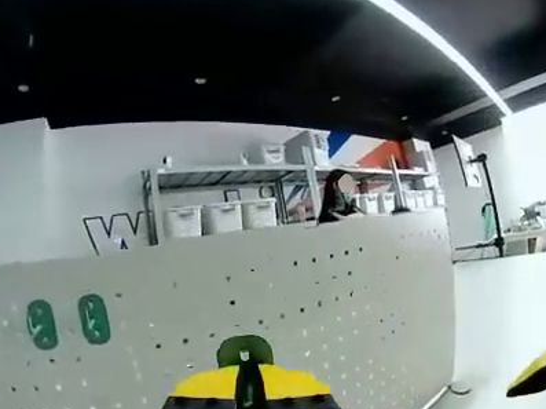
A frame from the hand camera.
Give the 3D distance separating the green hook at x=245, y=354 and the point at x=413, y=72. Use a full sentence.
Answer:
Taking depth into account, the green hook at x=245, y=354 and the point at x=413, y=72 are 12.9 feet apart.
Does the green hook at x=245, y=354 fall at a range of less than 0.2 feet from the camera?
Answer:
no
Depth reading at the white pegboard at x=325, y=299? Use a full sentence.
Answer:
The photo places the white pegboard at x=325, y=299 at a depth of 1.0 feet.
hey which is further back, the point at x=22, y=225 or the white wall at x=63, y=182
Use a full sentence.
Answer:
Of the pair the point at x=22, y=225 and the white wall at x=63, y=182, the one farther out is the white wall at x=63, y=182.
